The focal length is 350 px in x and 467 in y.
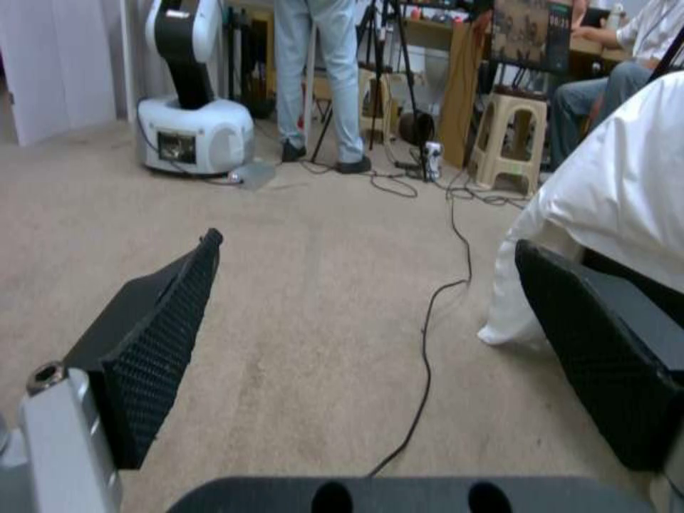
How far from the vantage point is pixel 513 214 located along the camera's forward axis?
1.83 metres

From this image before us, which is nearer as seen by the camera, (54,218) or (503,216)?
(54,218)

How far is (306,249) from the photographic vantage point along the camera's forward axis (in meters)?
1.22

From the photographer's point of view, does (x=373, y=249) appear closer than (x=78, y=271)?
No

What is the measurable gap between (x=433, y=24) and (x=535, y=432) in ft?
8.32

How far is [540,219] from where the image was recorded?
0.75 meters

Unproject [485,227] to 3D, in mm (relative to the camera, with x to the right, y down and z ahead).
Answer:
(645, -108, 1603)

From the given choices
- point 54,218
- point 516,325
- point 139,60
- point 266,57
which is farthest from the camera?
point 266,57

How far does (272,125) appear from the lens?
2832 millimetres

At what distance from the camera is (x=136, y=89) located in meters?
2.37

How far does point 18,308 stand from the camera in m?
0.81

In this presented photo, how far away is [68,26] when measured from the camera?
187.6 cm

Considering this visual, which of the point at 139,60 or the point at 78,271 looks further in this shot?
the point at 139,60

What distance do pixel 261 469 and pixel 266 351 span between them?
0.813ft

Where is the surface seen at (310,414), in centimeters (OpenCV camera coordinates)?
(-6.6, 22.4, 67.7)

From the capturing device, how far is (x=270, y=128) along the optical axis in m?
2.71

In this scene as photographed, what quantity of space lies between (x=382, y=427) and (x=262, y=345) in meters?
0.32

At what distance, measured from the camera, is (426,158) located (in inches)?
83.58

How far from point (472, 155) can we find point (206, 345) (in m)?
2.03

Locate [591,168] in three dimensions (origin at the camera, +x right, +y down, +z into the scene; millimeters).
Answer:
(464, -128, 656)

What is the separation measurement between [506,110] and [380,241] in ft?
3.80

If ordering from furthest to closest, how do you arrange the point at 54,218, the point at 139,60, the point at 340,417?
the point at 139,60 → the point at 54,218 → the point at 340,417

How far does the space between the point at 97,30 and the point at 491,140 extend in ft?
7.87
